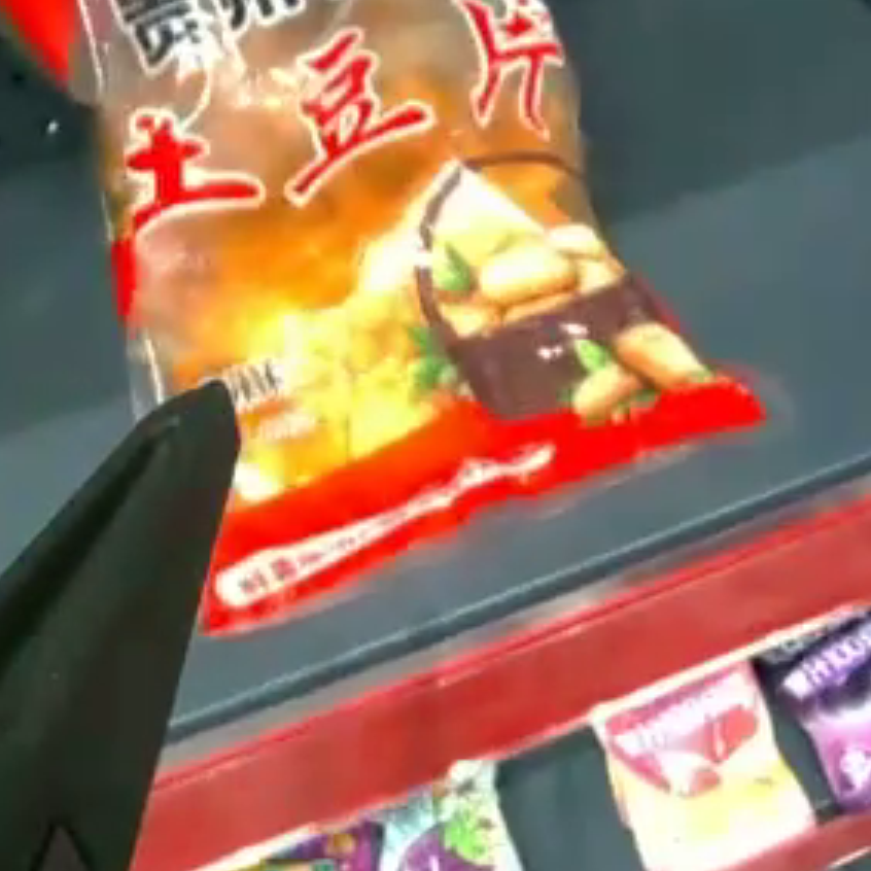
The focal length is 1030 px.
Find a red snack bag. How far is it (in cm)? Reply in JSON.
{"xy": [304, 44], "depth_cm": 29.8}
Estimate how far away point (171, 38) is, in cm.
29.5
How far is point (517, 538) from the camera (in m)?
0.30
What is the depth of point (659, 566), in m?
0.30
